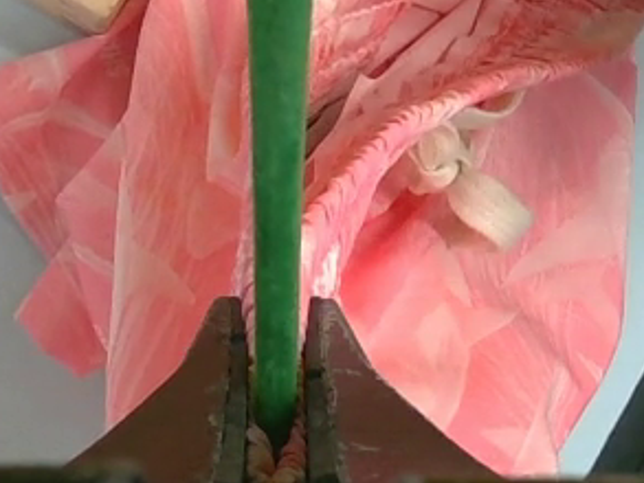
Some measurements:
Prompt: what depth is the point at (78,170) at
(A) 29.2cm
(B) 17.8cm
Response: A

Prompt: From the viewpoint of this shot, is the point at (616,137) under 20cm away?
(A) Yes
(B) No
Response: B

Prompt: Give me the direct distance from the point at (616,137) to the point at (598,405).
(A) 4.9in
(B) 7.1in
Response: A

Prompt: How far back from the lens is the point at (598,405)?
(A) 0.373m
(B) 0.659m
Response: A

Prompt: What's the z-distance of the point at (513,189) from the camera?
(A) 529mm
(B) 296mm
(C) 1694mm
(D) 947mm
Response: B

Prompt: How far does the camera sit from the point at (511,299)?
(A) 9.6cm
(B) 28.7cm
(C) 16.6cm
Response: B

